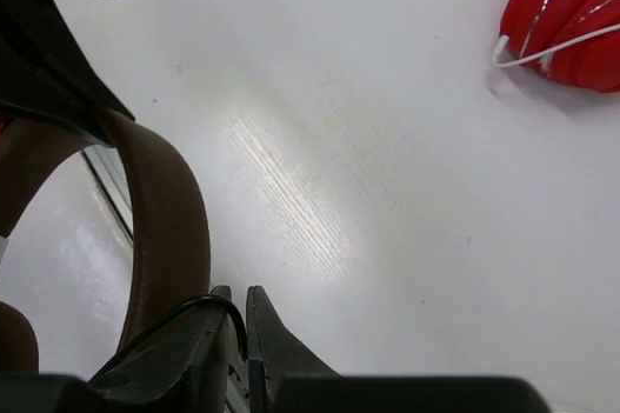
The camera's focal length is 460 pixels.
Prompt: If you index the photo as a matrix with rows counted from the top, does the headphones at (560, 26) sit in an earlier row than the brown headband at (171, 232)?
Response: yes

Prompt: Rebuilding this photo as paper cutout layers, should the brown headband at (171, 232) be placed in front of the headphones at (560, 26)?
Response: yes

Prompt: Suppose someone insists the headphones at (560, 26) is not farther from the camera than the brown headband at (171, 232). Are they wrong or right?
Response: wrong

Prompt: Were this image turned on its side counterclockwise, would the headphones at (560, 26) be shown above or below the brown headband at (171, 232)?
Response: above

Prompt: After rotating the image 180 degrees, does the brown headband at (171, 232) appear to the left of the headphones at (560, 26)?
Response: no

